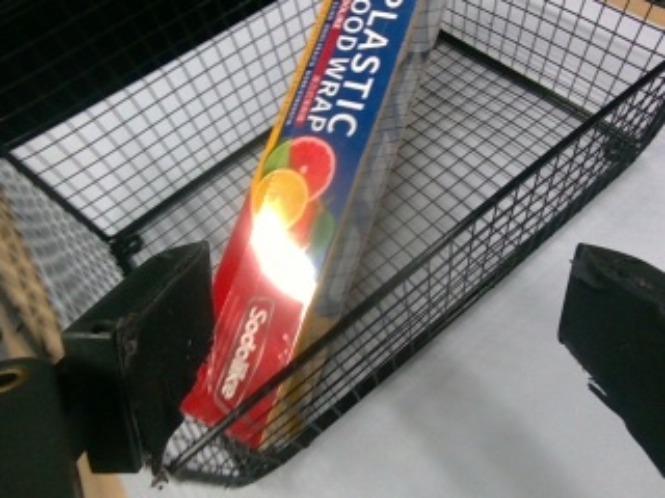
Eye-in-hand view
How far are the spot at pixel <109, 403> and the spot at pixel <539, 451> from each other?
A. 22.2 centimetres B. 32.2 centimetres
A.

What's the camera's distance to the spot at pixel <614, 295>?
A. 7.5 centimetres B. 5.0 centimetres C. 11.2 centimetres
A.

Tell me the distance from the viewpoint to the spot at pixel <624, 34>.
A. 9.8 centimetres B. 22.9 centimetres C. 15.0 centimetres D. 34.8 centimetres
D.

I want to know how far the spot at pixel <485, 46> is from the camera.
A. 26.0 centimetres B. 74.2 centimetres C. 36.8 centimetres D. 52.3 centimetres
C.

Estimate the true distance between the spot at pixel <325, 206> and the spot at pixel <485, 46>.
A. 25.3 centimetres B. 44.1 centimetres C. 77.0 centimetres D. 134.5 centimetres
A.

